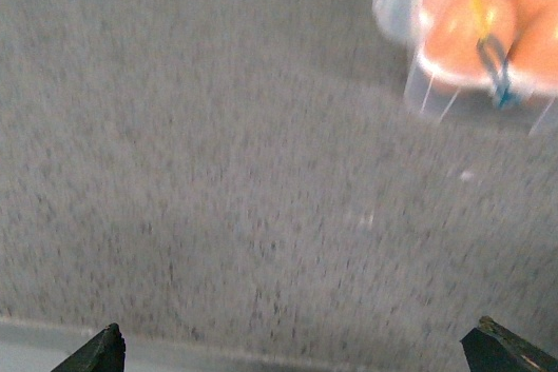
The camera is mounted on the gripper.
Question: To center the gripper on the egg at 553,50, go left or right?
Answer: right

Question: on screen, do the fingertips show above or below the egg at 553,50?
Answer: below

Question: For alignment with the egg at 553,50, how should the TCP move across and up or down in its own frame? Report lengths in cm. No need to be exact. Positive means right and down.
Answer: (14, -5)

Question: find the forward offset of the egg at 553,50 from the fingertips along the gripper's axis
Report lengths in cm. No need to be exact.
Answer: 15

